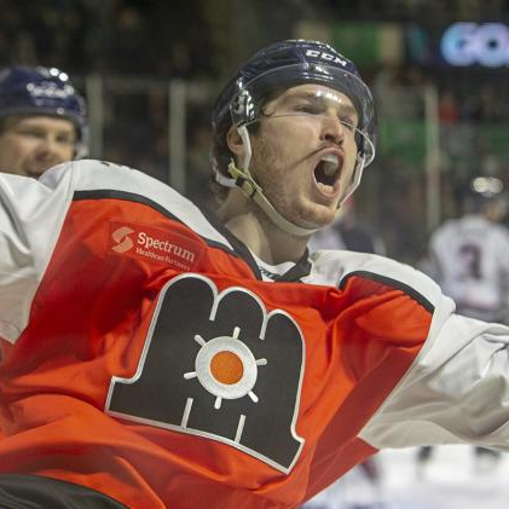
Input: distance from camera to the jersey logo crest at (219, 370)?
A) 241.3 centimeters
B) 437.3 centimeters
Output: A) 241.3 centimeters
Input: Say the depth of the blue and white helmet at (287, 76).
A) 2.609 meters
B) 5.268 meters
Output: A) 2.609 meters
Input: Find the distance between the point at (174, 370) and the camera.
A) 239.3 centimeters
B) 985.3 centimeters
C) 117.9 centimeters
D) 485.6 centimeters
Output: A) 239.3 centimeters
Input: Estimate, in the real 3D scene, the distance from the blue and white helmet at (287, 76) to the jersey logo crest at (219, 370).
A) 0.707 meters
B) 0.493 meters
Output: B) 0.493 meters
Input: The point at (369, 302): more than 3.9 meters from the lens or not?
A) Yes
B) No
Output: B) No
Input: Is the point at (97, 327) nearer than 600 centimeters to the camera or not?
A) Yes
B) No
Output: A) Yes
